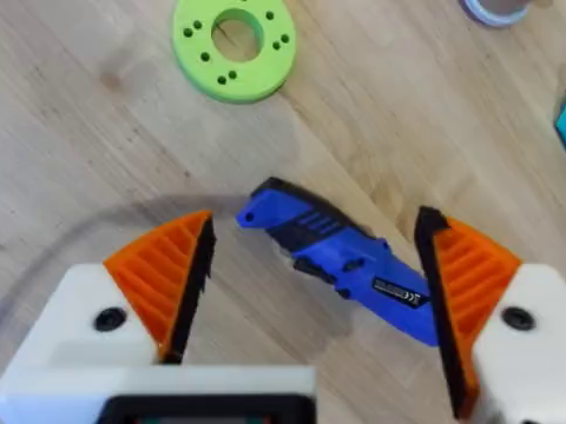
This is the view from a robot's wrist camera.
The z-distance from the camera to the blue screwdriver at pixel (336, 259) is 11.2 inches.
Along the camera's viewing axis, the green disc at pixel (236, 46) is 12.7 inches out.
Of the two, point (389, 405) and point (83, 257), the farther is point (389, 405).
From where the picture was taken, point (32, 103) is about 11.4 inches away.
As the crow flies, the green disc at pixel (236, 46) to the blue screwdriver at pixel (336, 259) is 6.9 inches.
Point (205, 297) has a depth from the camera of 12.8 inches.
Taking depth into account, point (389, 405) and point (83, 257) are 10.8 inches apart.
